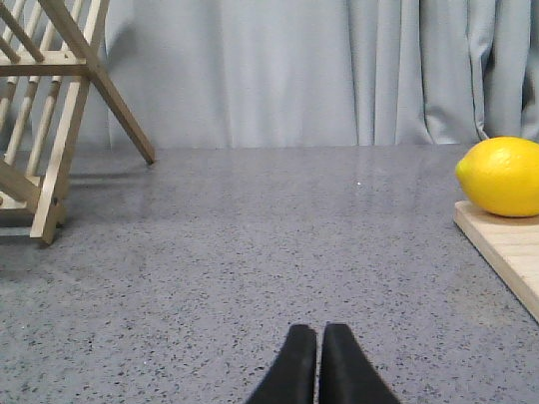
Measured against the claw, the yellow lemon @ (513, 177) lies right.
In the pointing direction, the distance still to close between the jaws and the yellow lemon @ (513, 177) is 26.4cm.
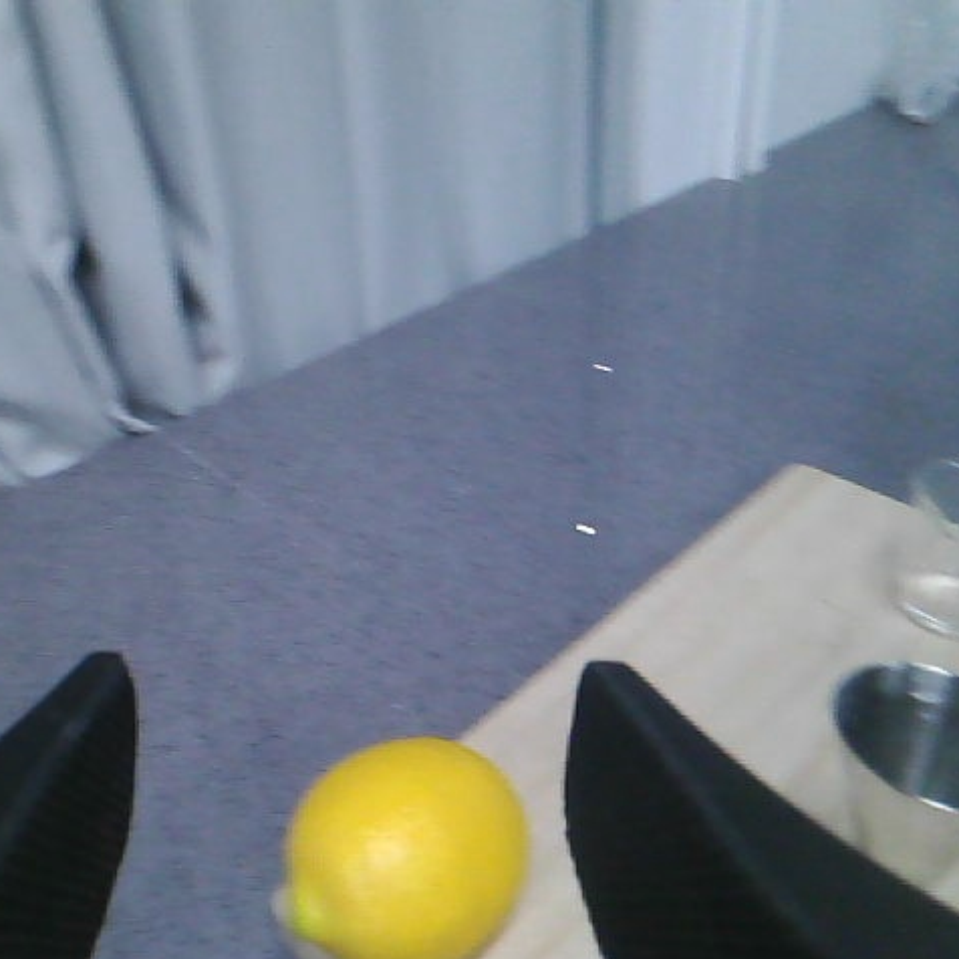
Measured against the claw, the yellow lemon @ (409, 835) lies right.
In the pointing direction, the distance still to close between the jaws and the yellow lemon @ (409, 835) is 13.7cm.
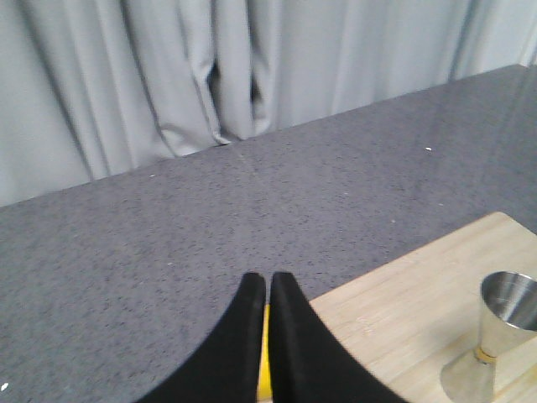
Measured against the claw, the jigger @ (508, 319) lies right.
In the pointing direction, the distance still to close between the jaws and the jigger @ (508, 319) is 13.6cm.
